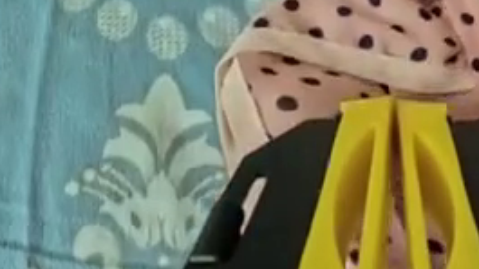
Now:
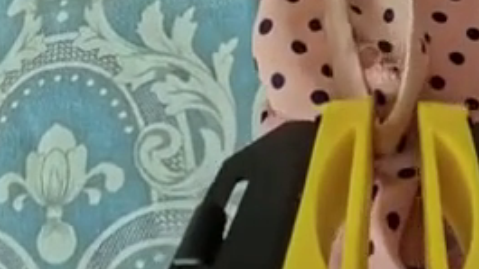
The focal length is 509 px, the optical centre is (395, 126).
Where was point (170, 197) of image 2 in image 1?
out of view
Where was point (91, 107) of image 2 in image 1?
out of view
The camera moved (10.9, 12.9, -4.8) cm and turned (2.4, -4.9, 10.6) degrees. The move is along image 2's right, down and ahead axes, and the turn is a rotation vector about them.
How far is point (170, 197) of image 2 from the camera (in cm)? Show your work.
Match in image 1: out of view, so can't triangulate
Depth: about 18.7 cm
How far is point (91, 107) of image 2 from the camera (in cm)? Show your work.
Match in image 1: out of view, so can't triangulate
Depth: about 19.9 cm
